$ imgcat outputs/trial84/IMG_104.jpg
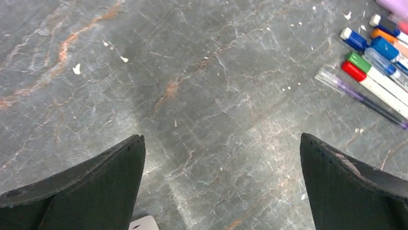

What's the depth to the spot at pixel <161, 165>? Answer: About 300 mm.
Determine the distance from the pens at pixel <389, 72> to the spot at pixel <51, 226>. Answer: About 356 mm, straight-line.
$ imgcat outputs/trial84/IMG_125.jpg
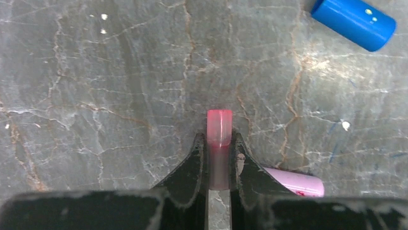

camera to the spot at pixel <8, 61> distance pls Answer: Maybe 158 mm.
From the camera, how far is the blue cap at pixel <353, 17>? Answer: Its depth is about 100 mm.
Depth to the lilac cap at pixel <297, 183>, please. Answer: Roughly 143 mm.
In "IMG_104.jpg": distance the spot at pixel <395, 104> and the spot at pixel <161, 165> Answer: Somewhere around 289 mm.
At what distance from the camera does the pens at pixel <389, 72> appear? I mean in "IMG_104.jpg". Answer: Estimated at 305 mm.
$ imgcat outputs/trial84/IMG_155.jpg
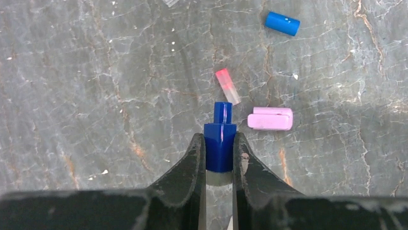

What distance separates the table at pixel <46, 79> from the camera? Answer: Estimated at 338 mm.
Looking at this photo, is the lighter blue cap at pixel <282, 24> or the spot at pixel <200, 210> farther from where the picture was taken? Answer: The lighter blue cap at pixel <282, 24> is the more distant one.
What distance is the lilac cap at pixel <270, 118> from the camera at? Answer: It's 270 mm away.
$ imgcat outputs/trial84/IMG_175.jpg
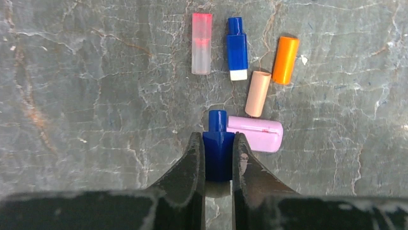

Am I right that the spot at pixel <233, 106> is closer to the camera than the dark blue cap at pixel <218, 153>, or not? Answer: no
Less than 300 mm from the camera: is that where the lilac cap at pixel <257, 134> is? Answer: yes
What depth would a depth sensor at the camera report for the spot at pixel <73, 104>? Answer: It's roughly 207 mm from the lens.
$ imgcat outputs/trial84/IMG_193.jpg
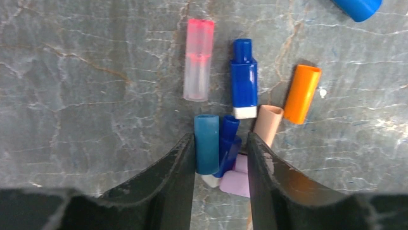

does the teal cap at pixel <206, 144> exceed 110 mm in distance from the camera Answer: yes
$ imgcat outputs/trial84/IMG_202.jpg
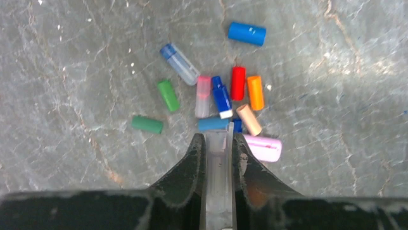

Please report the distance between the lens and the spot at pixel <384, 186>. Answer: About 269 mm from the camera.
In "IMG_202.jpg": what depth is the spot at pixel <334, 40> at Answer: Around 227 mm.
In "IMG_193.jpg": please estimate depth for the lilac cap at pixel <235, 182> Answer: It's about 152 mm away.
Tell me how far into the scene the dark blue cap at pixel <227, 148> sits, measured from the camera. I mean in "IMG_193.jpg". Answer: I'd estimate 147 mm.
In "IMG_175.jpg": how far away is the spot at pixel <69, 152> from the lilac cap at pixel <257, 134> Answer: Around 146 mm, point to point.
